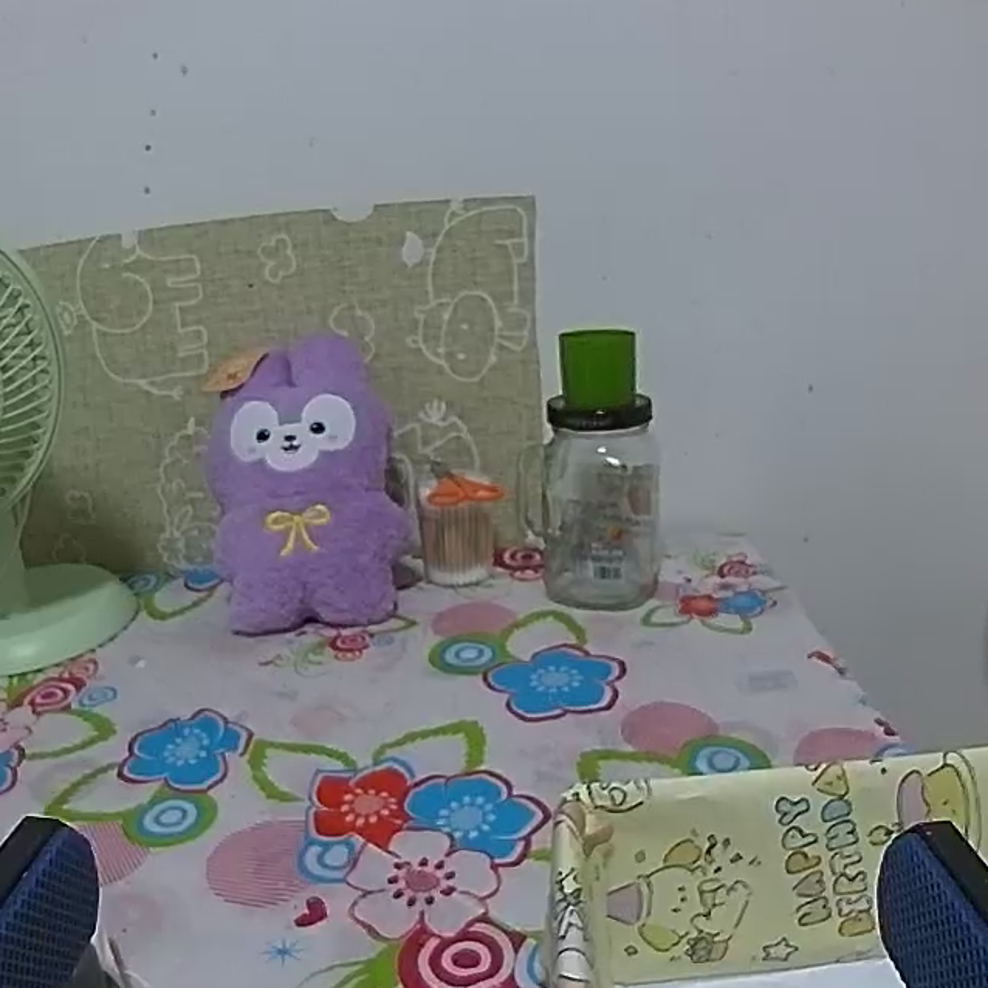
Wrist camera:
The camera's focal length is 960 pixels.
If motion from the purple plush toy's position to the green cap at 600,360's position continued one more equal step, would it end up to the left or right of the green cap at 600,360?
Right
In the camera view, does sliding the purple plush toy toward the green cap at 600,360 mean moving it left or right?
Right
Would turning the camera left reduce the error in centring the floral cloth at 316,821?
Yes
